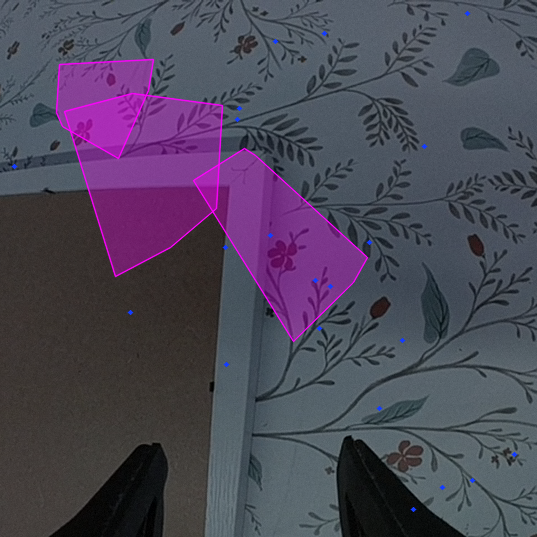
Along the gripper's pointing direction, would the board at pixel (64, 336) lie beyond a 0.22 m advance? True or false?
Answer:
false
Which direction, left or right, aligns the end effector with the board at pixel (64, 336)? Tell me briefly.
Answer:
That's left.
